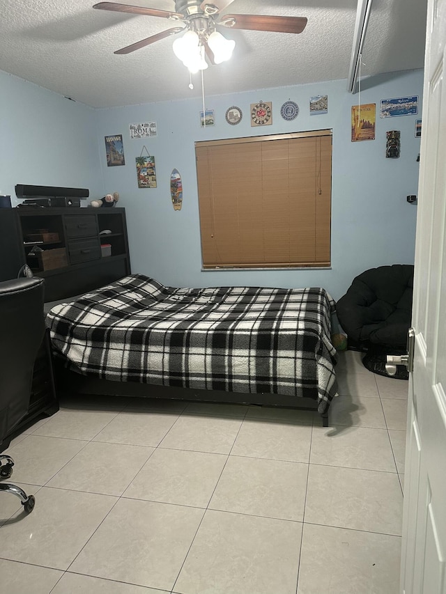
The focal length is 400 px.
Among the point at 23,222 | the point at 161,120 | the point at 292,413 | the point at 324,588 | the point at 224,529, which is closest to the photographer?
the point at 324,588

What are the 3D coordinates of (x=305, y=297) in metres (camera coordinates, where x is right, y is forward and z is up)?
(0.74, 3.61, -0.01)

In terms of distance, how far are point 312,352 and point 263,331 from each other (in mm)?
362

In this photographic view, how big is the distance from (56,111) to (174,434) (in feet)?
10.1

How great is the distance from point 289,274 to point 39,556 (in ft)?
10.4

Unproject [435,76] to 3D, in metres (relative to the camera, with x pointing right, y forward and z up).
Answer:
(0.44, 0.83, 0.46)

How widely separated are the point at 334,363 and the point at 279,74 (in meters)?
2.48

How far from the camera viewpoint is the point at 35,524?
1860 millimetres

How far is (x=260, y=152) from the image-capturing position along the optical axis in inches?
157

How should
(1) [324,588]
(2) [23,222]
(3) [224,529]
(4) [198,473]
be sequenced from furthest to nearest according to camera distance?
1. (2) [23,222]
2. (4) [198,473]
3. (3) [224,529]
4. (1) [324,588]

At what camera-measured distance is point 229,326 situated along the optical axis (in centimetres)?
286

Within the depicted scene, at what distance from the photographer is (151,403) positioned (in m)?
3.05

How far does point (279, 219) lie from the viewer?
4.07 m

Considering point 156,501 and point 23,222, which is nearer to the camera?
point 156,501

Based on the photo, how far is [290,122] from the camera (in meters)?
3.87

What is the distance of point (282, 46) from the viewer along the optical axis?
2867 mm

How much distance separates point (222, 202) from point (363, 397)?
7.68ft

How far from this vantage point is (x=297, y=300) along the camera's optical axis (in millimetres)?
3537

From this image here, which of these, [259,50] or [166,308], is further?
[166,308]

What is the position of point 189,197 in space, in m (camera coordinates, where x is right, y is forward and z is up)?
(-0.35, 4.26, 1.05)

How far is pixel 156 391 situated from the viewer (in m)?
2.83

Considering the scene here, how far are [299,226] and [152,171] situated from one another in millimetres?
1651

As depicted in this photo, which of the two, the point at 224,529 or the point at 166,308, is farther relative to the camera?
the point at 166,308
